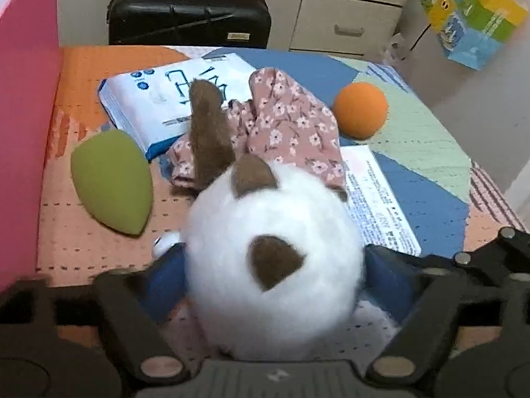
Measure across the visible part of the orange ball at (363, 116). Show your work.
Physical span ≈ 4.2 cm
Endpoints: (352, 83), (371, 138)
Apparent span = √((371 - 352)² + (138 - 83)²) = 58 px
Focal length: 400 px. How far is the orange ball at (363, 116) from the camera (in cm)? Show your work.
Depth = focal length · physical span / apparent span = 400 · 4.2 / 58 = 29.0 cm
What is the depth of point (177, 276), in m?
0.13
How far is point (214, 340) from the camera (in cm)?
13.0
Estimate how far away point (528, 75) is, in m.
0.70
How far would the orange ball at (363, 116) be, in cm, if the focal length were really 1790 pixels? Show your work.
Depth = focal length · physical span / apparent span = 1790 · 4.2 / 58 = 129.6 cm
